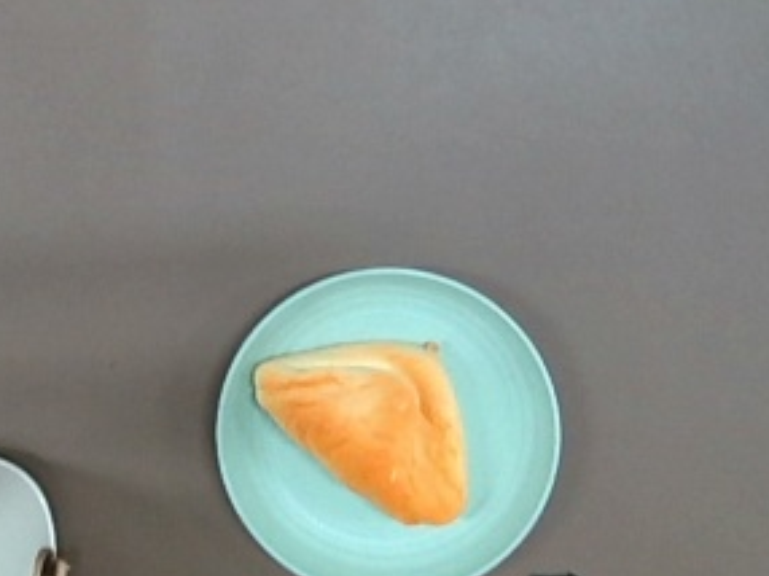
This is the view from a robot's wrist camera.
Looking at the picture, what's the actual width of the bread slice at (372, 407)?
10.1 centimeters

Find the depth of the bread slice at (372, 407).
58.2 centimeters

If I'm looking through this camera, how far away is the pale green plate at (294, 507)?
62.6 centimeters

